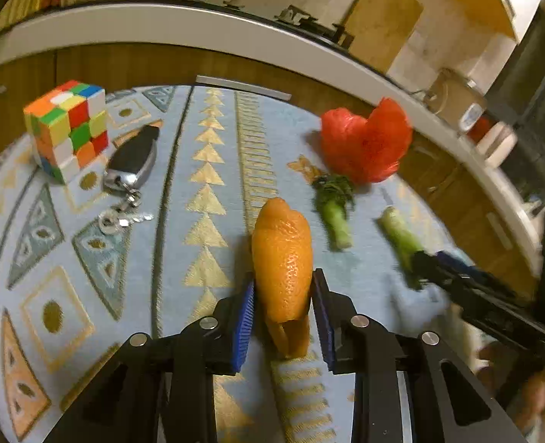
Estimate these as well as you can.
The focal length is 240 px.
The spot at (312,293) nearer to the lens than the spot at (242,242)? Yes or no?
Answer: Yes.
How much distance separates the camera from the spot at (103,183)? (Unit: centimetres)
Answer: 13.7
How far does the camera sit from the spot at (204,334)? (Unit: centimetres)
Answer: 7.2
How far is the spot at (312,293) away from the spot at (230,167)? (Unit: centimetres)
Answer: 12.7
